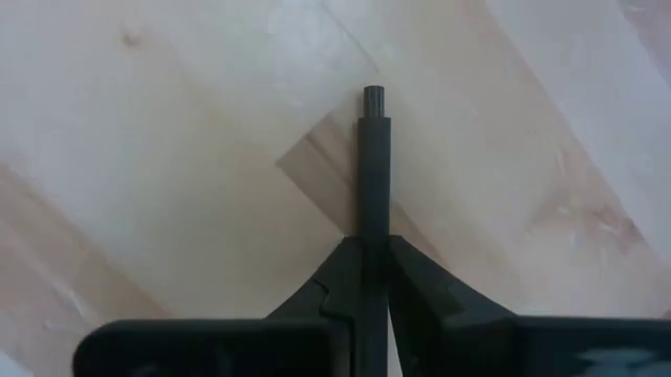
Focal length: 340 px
[request] Find the depth of the thin black pen @ 374,173. [cm] Answer in JSON.
[reply] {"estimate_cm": 9.9}
[request] How far from the camera would you say the point at 239,350 is, in cm? Answer in JSON.
[reply] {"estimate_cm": 3.6}
[request] Give me the direct distance from the thin black pen @ 374,173 to the point at 239,350. [cm] Answer in JSON.
[reply] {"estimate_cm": 7.1}
[request] Which one is closer up, the point at 456,234 or the point at 206,84? Answer in JSON.
[reply] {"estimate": "point at 206,84"}
[request] the depth at the point at 381,109, in cm? Answer in JSON.
[reply] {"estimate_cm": 10.1}
